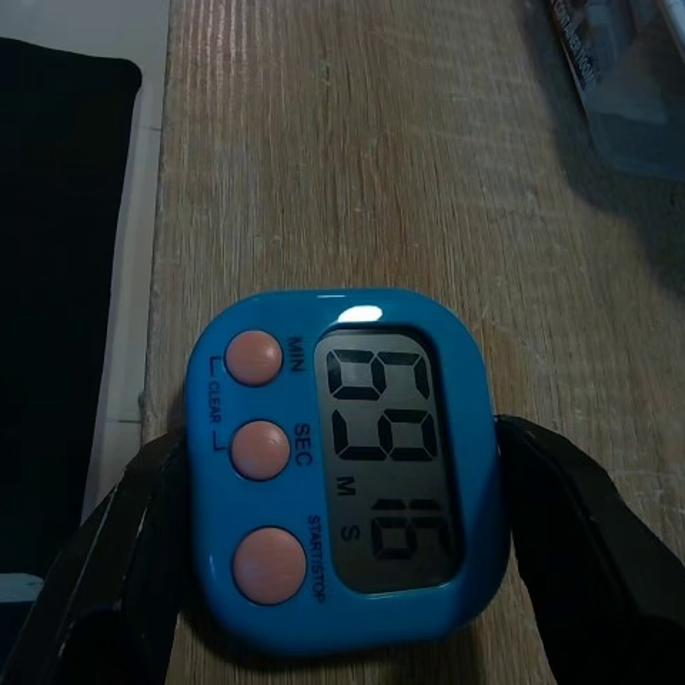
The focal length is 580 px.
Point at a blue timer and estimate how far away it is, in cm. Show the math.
Position in the image: (350, 528)
Edges: (335, 291), (357, 648)
Span in the image = √((357 − 335)² + (648 − 291)²) = 358 px
Physical span ≈ 5.8 cm
Distance = focal length × physical span / span in the image = 580 × 5.8 / 358 = 9.4 cm
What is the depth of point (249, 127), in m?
0.159
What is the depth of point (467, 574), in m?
0.092
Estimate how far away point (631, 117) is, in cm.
17.8
